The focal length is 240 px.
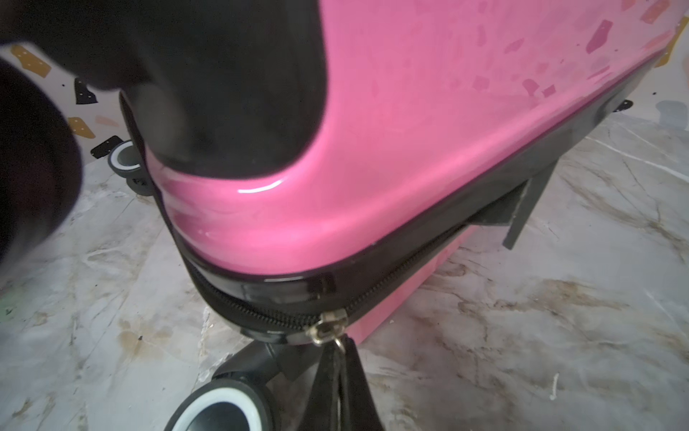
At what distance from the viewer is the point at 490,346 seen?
7.09 inches

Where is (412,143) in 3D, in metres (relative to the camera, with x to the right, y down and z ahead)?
(0.020, -0.018, 0.066)

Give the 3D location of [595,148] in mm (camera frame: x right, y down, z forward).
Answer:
(321, -76, 302)

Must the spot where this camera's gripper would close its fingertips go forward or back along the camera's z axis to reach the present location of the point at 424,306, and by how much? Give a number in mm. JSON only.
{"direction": "forward", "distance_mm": 108}

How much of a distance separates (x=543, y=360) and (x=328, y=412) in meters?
0.191

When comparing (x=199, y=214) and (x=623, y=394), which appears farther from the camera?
(x=623, y=394)

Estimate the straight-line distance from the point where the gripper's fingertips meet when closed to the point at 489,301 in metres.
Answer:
0.164

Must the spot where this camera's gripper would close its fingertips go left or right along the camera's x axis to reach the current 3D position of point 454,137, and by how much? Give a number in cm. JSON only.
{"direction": "right", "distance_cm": 3.4}

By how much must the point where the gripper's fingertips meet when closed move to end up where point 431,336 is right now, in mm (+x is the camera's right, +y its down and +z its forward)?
(71, 38, 93)

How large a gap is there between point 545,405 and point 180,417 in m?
0.226

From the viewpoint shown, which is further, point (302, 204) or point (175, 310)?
point (175, 310)

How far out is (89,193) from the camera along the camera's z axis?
1.156ft

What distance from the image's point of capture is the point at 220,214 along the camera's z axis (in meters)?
0.062

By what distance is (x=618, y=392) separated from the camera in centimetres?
15.7

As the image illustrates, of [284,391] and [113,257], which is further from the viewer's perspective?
[113,257]

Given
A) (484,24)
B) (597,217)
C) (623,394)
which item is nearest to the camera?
(484,24)

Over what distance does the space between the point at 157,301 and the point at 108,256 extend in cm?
10.1

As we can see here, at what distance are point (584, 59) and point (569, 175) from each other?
25.7cm

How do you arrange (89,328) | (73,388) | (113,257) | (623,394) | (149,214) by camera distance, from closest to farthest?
(623,394)
(73,388)
(89,328)
(113,257)
(149,214)

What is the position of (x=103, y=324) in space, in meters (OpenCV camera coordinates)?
(-0.217, 0.095, 0.222)

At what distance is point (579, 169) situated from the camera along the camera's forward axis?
28.3cm

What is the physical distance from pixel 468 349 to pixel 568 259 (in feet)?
0.424

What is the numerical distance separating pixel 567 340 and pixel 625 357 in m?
0.033

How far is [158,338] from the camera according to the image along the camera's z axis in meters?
0.209

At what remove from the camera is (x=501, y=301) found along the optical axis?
0.657 ft

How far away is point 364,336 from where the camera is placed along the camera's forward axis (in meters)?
0.186

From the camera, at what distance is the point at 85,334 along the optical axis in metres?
0.218
